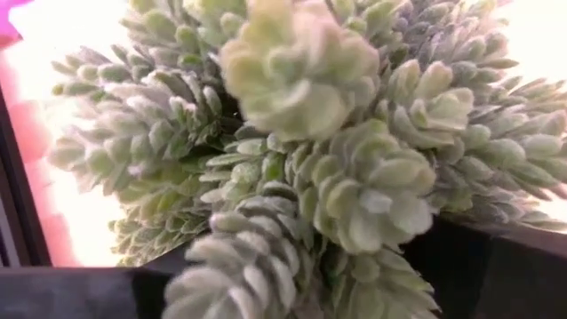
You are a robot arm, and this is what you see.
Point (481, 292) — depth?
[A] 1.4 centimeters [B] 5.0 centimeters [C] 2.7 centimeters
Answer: [B]
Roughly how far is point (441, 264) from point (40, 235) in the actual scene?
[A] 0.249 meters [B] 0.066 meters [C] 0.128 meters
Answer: [A]
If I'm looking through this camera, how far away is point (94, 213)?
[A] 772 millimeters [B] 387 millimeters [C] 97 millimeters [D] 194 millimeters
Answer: [D]
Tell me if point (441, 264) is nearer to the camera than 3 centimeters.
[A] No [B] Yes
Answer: [A]
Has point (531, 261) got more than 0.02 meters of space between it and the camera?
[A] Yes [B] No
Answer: [A]
